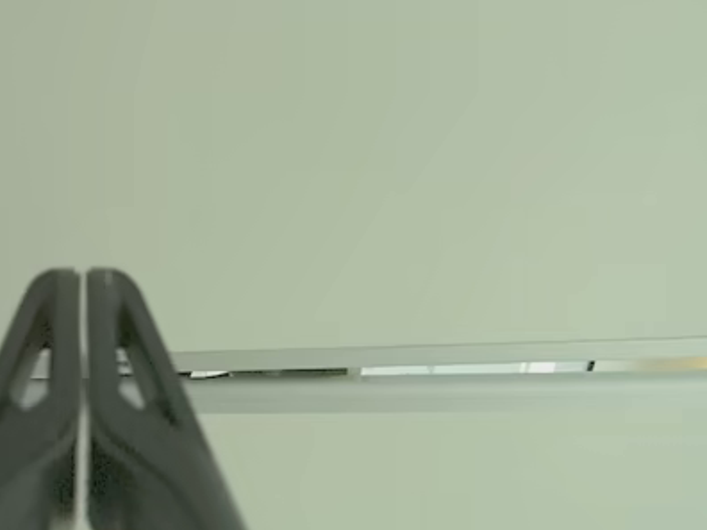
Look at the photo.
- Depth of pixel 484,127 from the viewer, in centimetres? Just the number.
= 82.4
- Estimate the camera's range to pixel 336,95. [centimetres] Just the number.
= 77.4
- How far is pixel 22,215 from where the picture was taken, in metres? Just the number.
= 0.767
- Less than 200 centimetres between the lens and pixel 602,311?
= Yes.
